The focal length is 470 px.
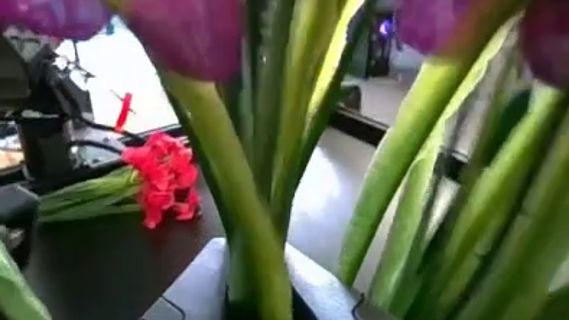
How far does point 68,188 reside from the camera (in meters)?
0.436

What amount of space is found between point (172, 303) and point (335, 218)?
39.4 cm

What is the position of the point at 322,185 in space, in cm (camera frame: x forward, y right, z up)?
(51.0, 3.8, -2.7)

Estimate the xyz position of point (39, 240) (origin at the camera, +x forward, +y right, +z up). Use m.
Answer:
(0.399, -0.224, -0.073)

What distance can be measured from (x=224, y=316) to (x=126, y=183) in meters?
0.391

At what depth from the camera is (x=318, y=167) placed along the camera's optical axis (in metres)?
0.546

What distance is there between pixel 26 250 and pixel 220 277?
244 mm

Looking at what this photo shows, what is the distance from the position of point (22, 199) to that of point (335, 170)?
354mm

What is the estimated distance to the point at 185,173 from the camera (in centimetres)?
45.4

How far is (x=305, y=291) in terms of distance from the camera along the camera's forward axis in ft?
0.256

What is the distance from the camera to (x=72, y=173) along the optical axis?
45.6 cm

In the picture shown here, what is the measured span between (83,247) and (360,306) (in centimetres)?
37.6

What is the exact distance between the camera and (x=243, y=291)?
0.079 m

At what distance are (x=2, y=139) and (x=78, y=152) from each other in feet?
0.382

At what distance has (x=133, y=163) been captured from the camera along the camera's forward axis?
0.428m

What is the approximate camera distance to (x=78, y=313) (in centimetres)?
32.2

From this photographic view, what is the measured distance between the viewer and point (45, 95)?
426mm

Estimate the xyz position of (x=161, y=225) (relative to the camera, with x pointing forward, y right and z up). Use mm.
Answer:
(427, -116, -62)
